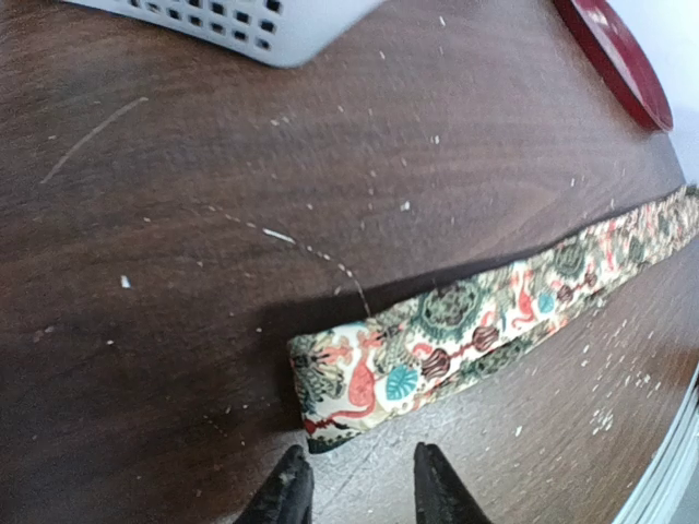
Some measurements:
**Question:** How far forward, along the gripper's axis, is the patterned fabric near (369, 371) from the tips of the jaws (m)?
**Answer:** 0.037 m in the pointing direction.

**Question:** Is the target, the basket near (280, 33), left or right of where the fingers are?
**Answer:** Left, I think.

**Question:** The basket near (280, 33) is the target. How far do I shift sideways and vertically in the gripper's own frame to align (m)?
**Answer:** Go 0.032 m to the left and 0.120 m up.

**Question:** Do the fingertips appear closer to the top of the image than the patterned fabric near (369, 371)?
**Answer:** No.

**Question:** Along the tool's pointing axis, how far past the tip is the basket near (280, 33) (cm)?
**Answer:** Around 8.0 cm to go.

